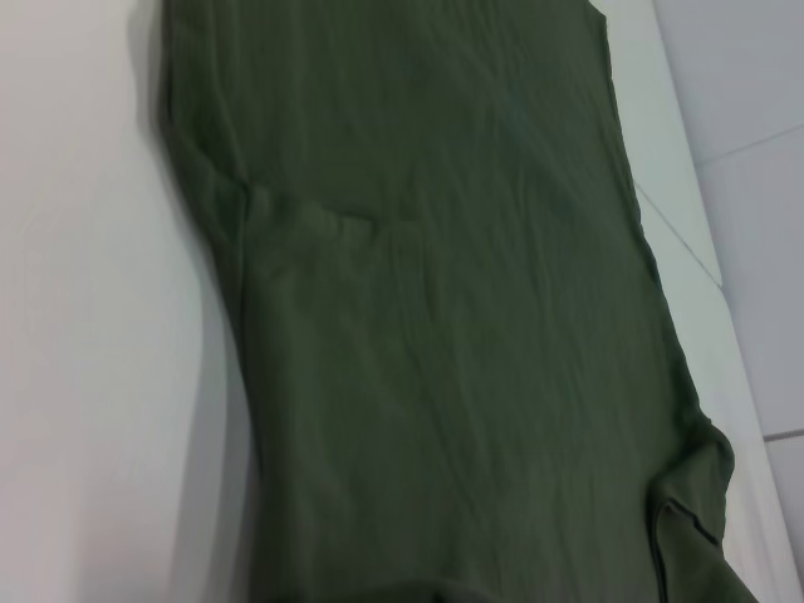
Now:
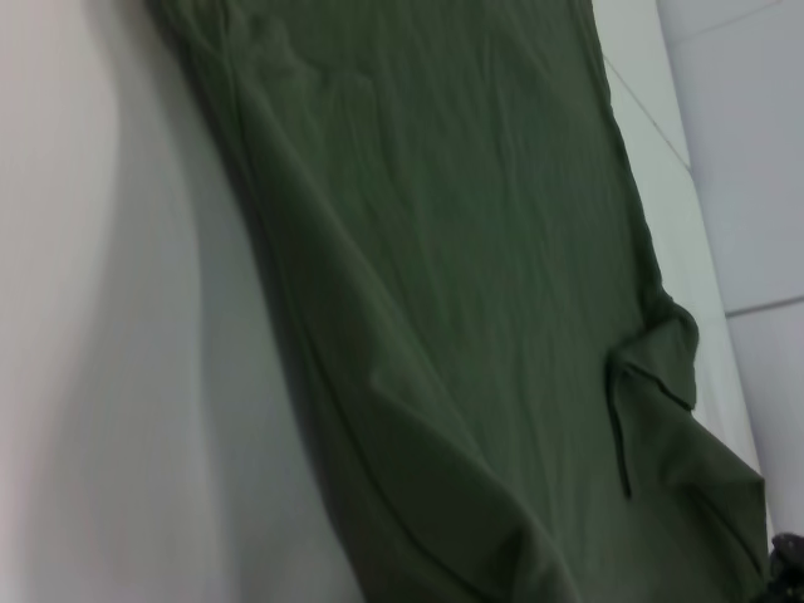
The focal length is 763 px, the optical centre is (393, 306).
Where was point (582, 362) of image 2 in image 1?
[621, 494]
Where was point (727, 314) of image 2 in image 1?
[766, 438]
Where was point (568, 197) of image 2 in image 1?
[603, 321]
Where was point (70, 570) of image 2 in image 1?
out of view
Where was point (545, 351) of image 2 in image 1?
[584, 483]
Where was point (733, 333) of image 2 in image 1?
[771, 458]
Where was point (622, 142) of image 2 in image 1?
[655, 265]
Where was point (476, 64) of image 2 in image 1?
[513, 194]
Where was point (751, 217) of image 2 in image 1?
[787, 338]
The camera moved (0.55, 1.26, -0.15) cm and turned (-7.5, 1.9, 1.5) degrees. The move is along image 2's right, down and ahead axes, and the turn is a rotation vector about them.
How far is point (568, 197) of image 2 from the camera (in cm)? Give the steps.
Match in image 1: (603, 321)
Lens distortion: small
Without the rotation = (603, 321) rotated by (7.5, -1.9, -1.5) degrees = (576, 216)
Shift in y = 216 - 197 = 19 px
Pixels from centre = 216 - 306 = -90 px
Depth = (focal length × move down - pixels from centre × move ahead) / shift = (763 × 1.26 - (-90) × (-0.15)) / 19 = (961.38 - 13.5) / 19 = 947.88 / 19 = 49.9 cm
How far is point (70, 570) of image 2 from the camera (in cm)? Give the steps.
Match in image 1: out of view, so can't triangulate
Depth ≈ 15.9 cm
